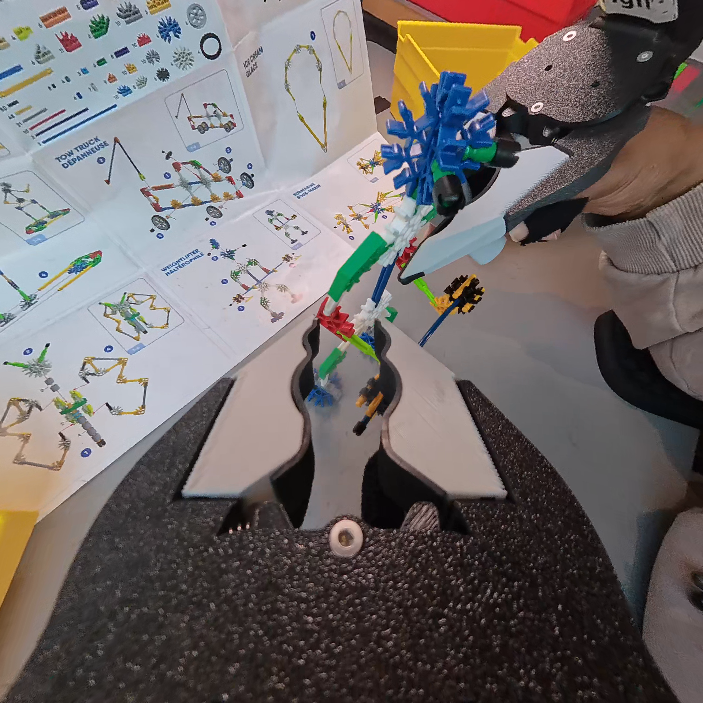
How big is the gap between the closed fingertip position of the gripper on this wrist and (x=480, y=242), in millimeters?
91

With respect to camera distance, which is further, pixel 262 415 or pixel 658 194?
pixel 658 194

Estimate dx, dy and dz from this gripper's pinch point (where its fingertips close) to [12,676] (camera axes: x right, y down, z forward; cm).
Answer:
(-20.2, 20.8, 2.3)

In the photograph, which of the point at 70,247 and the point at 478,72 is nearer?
the point at 70,247

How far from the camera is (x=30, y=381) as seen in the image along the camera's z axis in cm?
24.2

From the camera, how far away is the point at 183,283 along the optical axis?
0.996 ft

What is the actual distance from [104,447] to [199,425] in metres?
0.225

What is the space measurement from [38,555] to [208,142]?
37.7 cm

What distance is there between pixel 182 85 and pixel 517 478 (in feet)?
1.222

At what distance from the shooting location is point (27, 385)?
0.788ft

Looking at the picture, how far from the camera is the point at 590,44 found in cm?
15.3

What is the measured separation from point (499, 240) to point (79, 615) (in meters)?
0.238

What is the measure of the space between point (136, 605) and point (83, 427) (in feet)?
0.867

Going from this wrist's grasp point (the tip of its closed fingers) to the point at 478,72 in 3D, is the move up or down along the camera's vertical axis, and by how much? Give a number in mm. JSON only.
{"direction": "up", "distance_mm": 443}

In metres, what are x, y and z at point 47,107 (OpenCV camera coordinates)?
(-0.215, -0.173, 0.209)

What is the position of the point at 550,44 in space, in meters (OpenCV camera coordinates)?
(0.111, -0.171, 0.164)

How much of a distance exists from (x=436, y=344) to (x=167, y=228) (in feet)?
1.048

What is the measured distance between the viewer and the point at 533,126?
0.167 meters

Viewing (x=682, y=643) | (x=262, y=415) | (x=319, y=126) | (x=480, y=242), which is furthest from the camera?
(x=319, y=126)

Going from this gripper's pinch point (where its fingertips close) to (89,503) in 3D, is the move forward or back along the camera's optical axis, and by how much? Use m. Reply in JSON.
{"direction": "forward", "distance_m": 0.064}

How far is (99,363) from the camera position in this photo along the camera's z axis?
0.257 metres

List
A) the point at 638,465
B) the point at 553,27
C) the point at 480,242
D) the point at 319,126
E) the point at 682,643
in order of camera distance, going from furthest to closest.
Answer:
1. the point at 553,27
2. the point at 319,126
3. the point at 638,465
4. the point at 682,643
5. the point at 480,242

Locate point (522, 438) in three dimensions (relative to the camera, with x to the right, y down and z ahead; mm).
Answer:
(44, 22, 76)

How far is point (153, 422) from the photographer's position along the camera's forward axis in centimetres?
24.5

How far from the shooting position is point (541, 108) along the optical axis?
0.158 m

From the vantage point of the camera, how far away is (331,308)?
15.4 cm

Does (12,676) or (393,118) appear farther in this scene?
(393,118)
